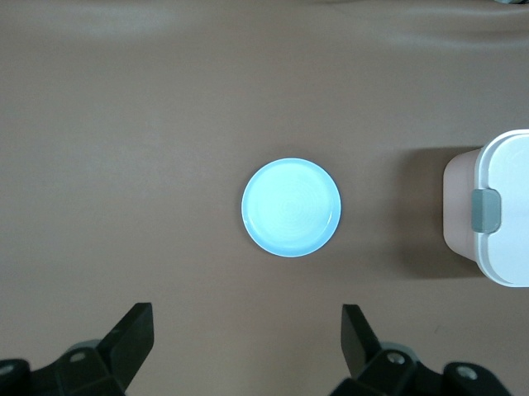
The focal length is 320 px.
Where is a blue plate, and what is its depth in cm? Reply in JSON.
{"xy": [290, 206], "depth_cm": 61.3}
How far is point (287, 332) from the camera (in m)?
0.63
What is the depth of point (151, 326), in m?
0.15
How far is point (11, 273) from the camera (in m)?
0.61
